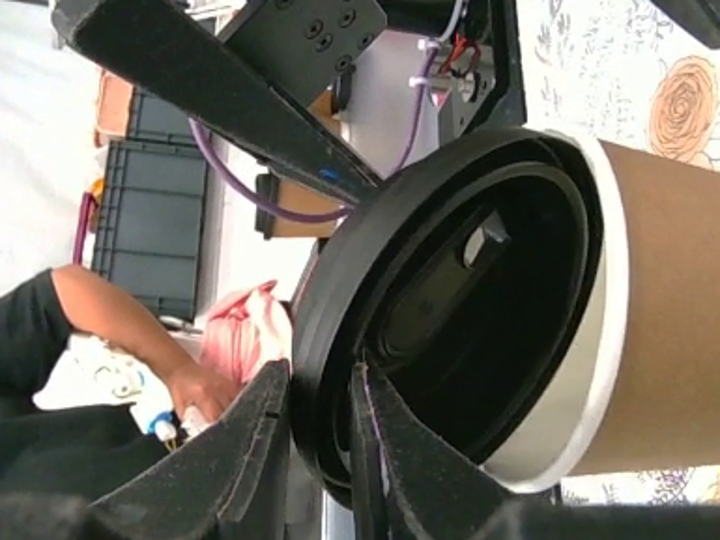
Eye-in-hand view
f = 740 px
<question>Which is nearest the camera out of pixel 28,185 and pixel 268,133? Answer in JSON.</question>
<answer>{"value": "pixel 268,133"}</answer>
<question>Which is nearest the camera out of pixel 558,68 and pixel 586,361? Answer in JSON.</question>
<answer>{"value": "pixel 586,361"}</answer>
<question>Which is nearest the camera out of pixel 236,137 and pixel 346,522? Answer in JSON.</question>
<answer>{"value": "pixel 236,137"}</answer>
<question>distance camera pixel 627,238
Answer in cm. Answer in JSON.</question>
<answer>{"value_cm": 13.7}</answer>
